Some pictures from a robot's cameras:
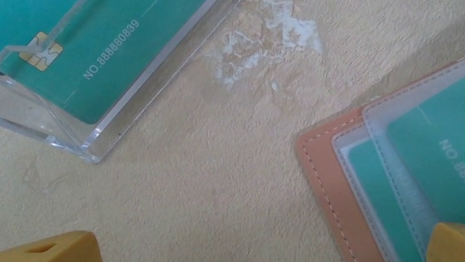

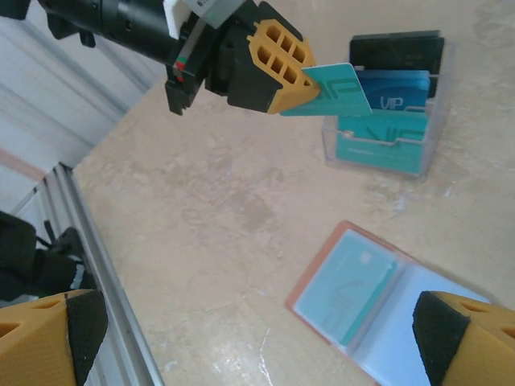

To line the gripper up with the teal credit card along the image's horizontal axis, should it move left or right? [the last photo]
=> right
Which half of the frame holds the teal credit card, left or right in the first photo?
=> right
